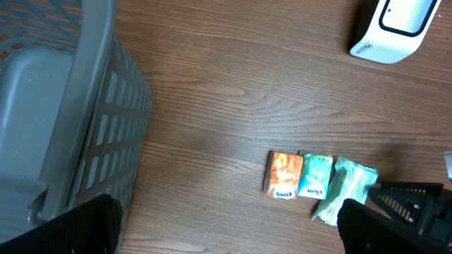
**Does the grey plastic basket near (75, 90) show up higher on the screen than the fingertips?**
yes

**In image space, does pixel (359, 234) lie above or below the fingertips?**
below

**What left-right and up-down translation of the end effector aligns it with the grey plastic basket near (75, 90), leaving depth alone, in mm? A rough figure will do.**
76 millimeters left / 38 millimeters up

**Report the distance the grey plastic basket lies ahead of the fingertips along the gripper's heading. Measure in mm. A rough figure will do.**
41 millimeters

